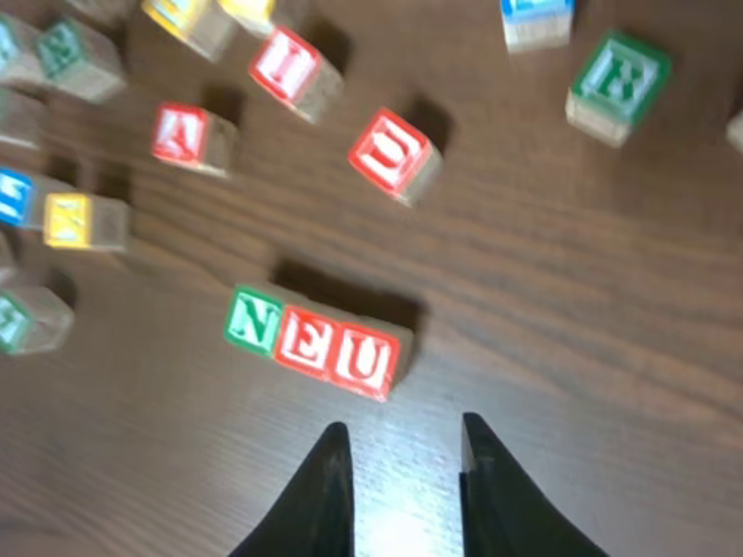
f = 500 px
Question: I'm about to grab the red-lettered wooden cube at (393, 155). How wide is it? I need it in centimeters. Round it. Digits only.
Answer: 4

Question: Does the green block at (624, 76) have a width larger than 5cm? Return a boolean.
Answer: false

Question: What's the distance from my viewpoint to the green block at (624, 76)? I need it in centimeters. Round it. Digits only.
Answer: 21

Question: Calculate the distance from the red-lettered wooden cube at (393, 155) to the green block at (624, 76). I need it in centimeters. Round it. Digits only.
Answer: 10

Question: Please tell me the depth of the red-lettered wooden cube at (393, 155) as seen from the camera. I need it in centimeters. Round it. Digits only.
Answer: 23

